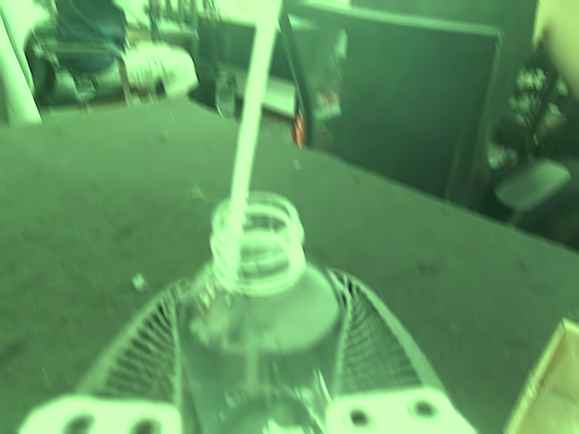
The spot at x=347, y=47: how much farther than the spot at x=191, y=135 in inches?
Roughly 6.9 inches.

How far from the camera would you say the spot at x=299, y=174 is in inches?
Roughly 20.0 inches.

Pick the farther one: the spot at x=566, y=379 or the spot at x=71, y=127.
The spot at x=71, y=127.

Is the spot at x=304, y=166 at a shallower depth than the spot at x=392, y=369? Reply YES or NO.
NO.

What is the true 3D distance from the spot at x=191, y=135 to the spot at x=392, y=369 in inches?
Roughly 21.2 inches.

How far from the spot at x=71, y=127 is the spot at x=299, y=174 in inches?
Roughly 13.7 inches.

